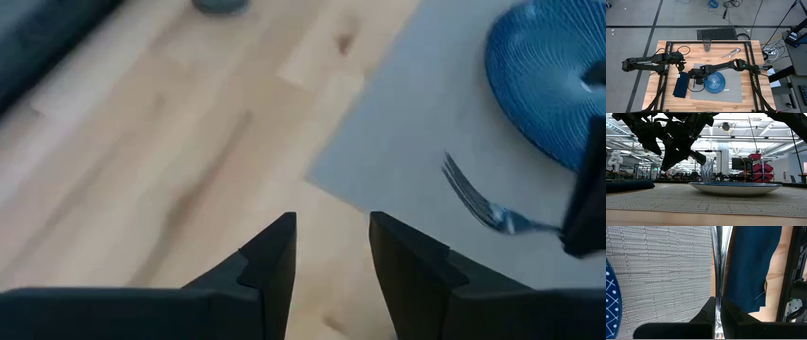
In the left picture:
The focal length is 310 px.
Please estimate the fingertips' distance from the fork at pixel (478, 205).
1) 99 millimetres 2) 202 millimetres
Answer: 2
